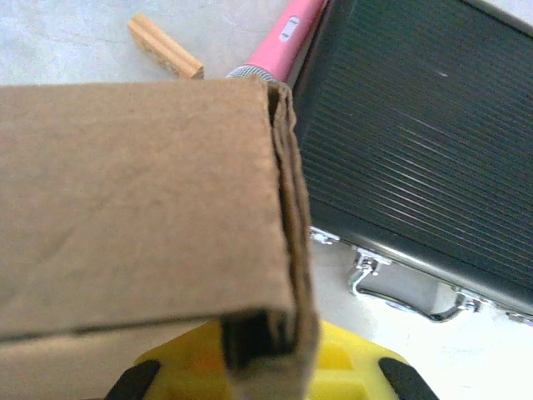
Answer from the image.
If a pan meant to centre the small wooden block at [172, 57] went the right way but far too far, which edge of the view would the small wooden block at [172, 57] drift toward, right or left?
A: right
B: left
A
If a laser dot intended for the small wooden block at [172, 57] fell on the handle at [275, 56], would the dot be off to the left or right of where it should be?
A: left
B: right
B
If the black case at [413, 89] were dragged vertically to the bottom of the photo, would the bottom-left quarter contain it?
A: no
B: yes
A
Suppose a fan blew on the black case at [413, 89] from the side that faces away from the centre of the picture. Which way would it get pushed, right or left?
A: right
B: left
B
